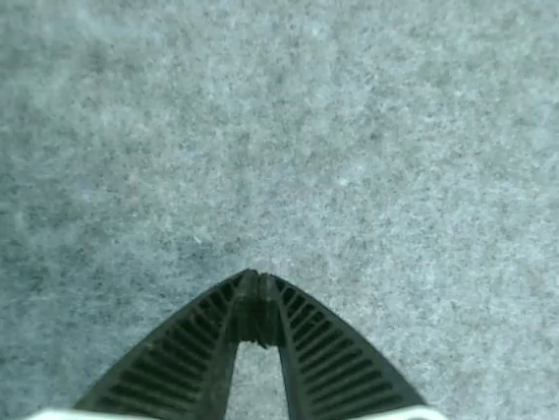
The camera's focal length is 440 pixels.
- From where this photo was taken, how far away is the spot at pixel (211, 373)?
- 8.9 centimeters from the camera.
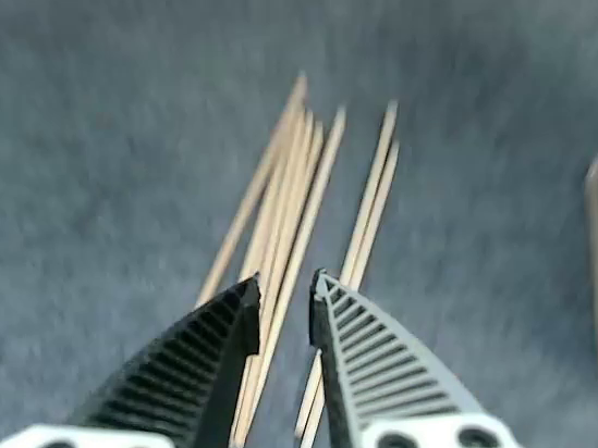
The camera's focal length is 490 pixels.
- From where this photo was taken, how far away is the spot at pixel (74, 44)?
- 34.4 centimeters from the camera.
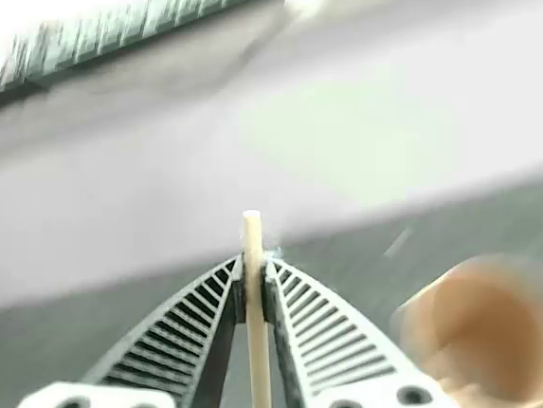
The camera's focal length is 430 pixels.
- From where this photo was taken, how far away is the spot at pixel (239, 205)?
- 49.6 centimeters from the camera.
